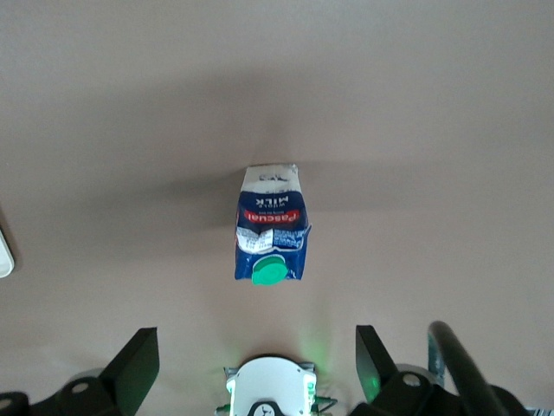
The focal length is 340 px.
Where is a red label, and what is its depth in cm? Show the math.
Position in the image: (289, 217)
Edges: (245, 216), (299, 216)
Apparent span = 299 − 245 = 54 px
Actual span ≈ 5.3 cm
Distance from the camera = focal length × actual span / apparent span = 340 × 5.3 / 54 = 33.4 cm
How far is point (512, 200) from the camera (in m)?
0.51
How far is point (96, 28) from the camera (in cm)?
40.2
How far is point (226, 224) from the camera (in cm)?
53.1
